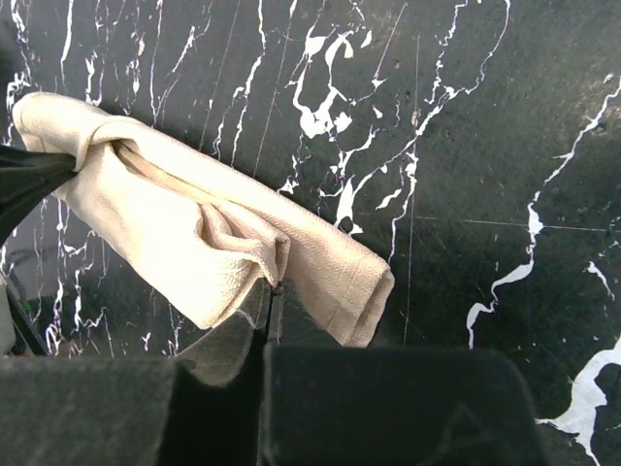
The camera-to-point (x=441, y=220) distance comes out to 148 millimetres.
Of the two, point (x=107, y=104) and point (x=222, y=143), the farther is point (x=107, y=104).
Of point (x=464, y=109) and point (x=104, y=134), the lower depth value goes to point (x=464, y=109).
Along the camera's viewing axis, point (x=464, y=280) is 146 millimetres out.
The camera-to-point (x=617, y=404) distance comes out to 124 millimetres.
